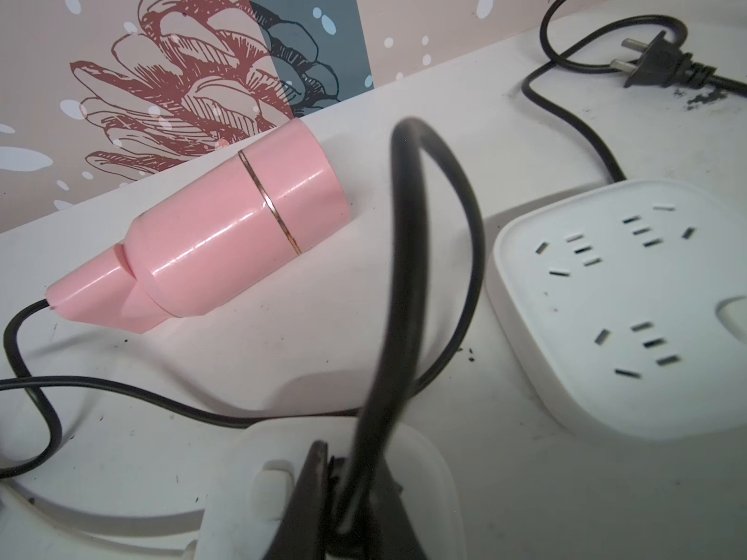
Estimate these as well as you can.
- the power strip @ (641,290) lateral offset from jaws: right by 11.6 cm
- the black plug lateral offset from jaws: right by 20.5 cm
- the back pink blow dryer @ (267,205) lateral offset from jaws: left by 4.2 cm
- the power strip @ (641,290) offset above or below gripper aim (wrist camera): up by 2.8 cm
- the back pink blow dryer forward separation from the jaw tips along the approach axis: 10.2 cm
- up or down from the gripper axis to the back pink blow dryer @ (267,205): up
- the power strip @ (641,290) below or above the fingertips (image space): above
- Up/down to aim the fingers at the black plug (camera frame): up
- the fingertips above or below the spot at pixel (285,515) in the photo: above
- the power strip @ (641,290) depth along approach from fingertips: 4.7 cm
